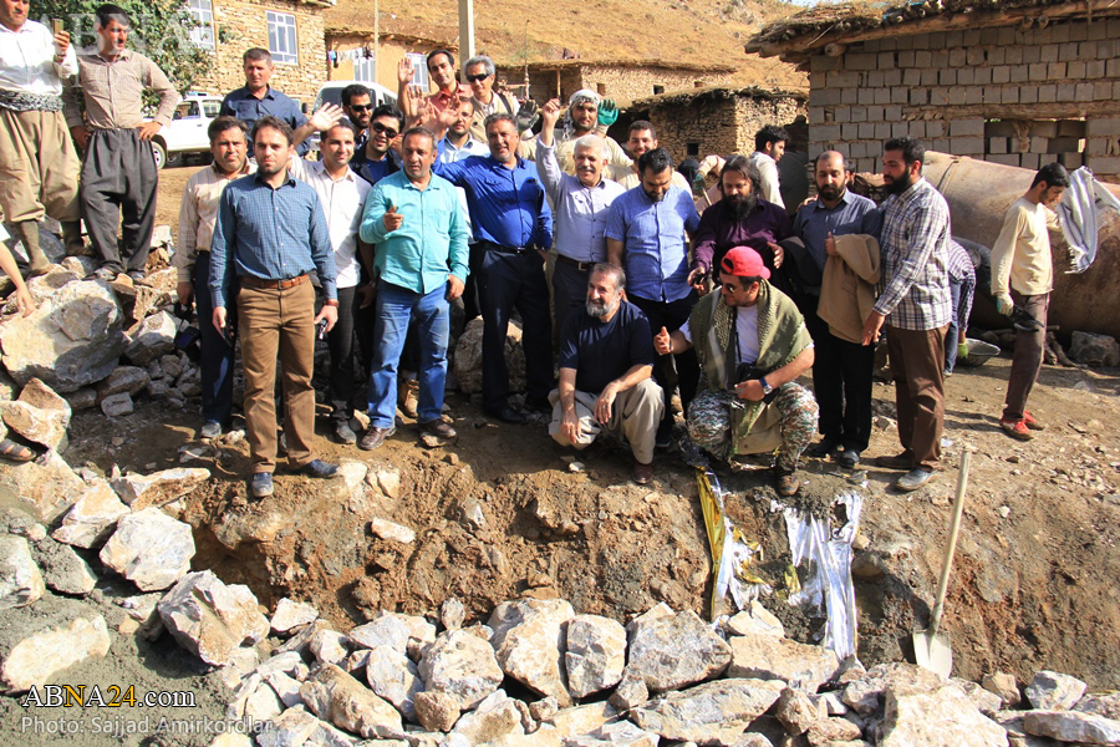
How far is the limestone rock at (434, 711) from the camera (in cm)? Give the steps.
Opposite edges: (414, 710), (460, 710)
Physical size ≈ 21.1 cm
Size in pixels = 460 - 414 = 46 px
Focal length ≈ 810 px
Distance from the camera = focal length × physical size / size in pixels = 810 × 21.1 / 46 = 371.5 cm
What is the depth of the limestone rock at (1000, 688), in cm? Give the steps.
Opposite edges: (984, 675), (1020, 703)
Physical size ≈ 24.1 cm
Size in pixels = √((1020 - 984)² + (703 - 675)²) = 46 px
Distance from the camera = focal length × physical size / size in pixels = 810 × 24.1 / 46 = 424.4 cm
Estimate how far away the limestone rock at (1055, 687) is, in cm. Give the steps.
Opposite edges: (1025, 689), (1084, 693)
Physical size ≈ 30.3 cm
Size in pixels = √((1084 - 1025)² + (693 - 689)²) = 59 px
Distance from the camera = focal length × physical size / size in pixels = 810 × 30.3 / 59 = 416.0 cm
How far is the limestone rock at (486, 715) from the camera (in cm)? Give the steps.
Opposite edges: (451, 733), (521, 716)
Physical size ≈ 33.1 cm
Size in pixels = √((521 - 451)² + (733 - 716)²) = 72 px
Distance from the camera = focal length × physical size / size in pixels = 810 × 33.1 / 72 = 372.4 cm
